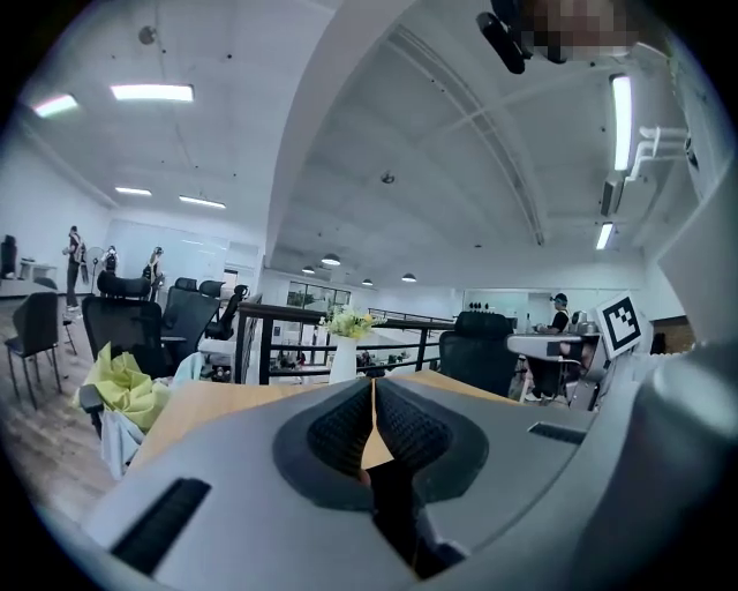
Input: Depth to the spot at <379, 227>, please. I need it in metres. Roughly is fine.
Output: Maybe 4.8 m.
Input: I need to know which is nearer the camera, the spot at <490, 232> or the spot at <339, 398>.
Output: That would be the spot at <339, 398>.
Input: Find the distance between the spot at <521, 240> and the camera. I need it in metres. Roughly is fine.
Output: Depth: 3.9 m.
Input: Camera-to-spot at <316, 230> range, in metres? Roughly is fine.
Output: Maybe 5.0 m.
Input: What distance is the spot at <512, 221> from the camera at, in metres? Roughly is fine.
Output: Estimated at 3.3 m.
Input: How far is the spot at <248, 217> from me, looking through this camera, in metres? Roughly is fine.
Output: I'd estimate 4.0 m.
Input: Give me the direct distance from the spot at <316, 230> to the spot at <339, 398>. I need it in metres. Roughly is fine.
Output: ~5.6 m
